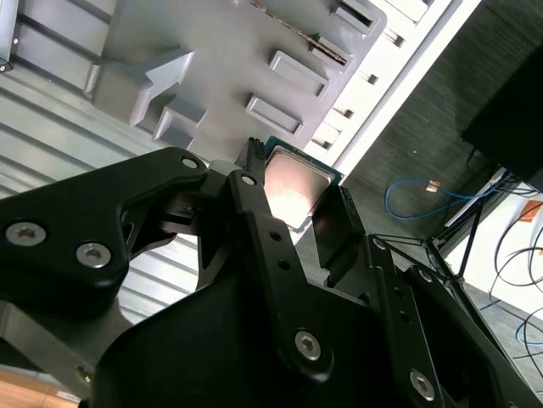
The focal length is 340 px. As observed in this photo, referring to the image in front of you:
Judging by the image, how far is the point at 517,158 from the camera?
3.150 feet

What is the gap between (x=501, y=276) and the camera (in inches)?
55.36

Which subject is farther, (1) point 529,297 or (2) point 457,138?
(1) point 529,297

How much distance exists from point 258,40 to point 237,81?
4.2 centimetres

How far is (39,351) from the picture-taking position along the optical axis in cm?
6.3

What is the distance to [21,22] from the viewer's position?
0.311 metres

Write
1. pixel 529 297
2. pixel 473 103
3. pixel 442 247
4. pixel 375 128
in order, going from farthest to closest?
pixel 529 297
pixel 442 247
pixel 473 103
pixel 375 128

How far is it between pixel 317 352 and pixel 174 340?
27 millimetres

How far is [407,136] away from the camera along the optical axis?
123.5 cm

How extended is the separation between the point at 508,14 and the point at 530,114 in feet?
1.051

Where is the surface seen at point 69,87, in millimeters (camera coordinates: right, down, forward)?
(-206, -117, 339)

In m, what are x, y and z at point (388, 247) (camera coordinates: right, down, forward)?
(0.042, 0.016, 0.120)

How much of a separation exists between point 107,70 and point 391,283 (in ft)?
0.620

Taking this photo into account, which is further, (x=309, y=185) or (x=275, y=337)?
(x=309, y=185)

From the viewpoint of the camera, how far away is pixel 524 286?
1438mm

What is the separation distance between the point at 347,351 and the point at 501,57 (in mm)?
1351

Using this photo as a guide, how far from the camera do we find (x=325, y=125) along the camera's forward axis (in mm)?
353

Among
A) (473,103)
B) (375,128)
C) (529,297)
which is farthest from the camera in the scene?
(529,297)

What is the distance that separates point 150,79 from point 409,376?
0.734 feet

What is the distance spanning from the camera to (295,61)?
0.305m

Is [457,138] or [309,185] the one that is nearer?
[309,185]

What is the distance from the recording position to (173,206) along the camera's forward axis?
0.104m

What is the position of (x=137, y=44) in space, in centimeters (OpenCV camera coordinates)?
(-12.5, -14.8, 31.2)
